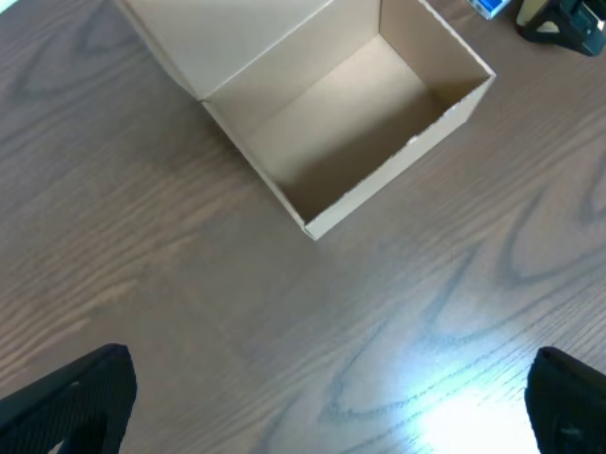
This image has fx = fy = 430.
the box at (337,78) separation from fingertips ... 39.1 cm
